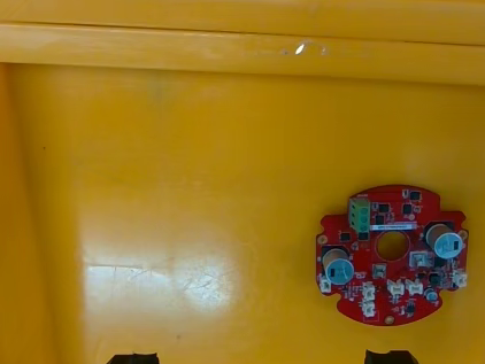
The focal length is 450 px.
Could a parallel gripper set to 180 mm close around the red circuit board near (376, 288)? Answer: Yes.
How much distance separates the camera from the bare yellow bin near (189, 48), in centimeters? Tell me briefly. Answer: The bare yellow bin near (189, 48) sits 17.0 cm from the camera.
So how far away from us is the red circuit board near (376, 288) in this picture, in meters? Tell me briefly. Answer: The estimated depth of the red circuit board near (376, 288) from the camera is 0.271 m.
